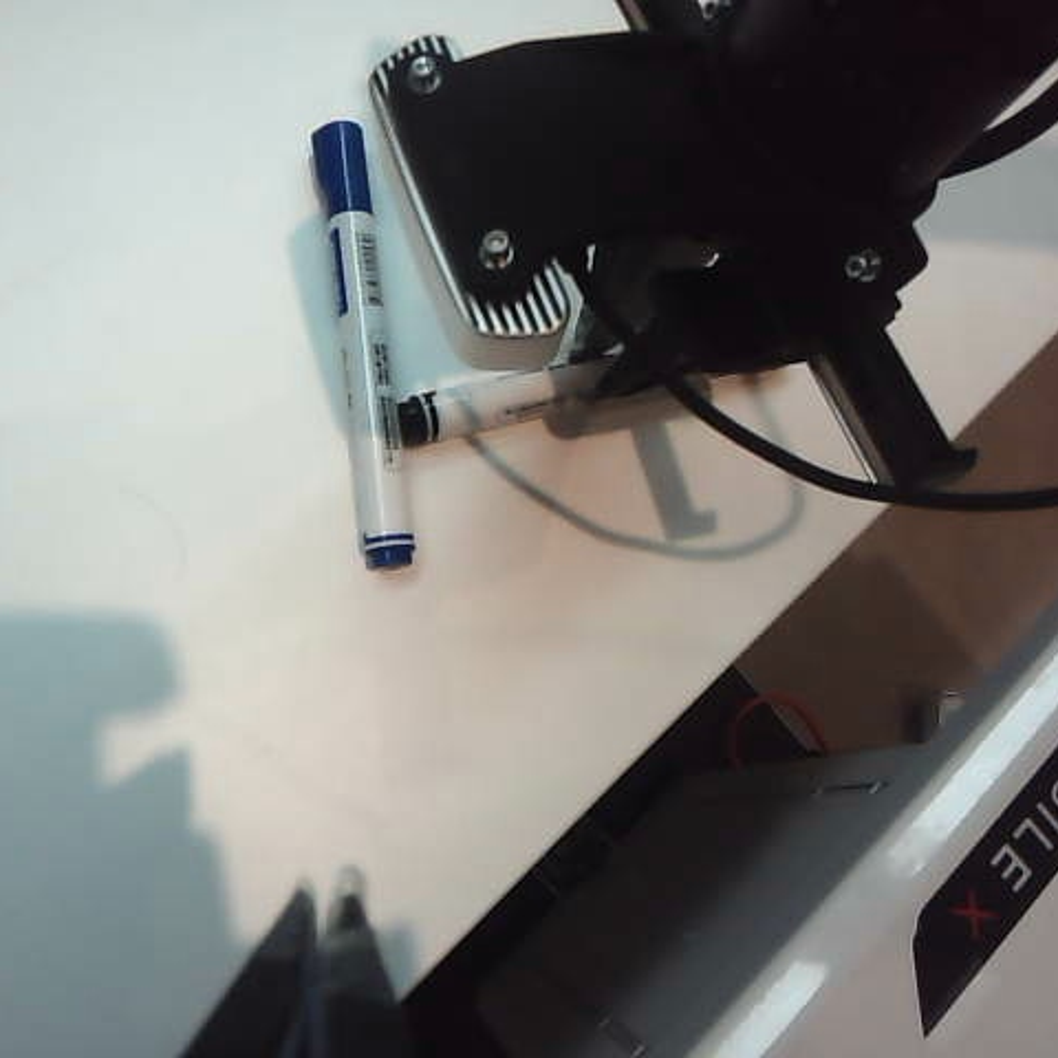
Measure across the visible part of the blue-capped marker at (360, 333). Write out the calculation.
True span ~ 14.4 cm
Opposite edges: (334, 122), (389, 568)
Span in the image = sqrt((389 - 334)**2 + (568 - 122)**2) = 449 px
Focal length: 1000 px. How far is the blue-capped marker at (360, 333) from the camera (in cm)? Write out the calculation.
Depth = focal length * true span / span in the image = 1000 * 14.4 / 449 = 32.1 cm
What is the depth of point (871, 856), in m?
0.333
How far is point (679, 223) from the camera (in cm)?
19.9
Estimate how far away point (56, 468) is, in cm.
29.9
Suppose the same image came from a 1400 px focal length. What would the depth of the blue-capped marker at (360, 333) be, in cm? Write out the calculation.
Depth = focal length * true span / span in the image = 1400 * 14.4 / 449 = 44.9 cm
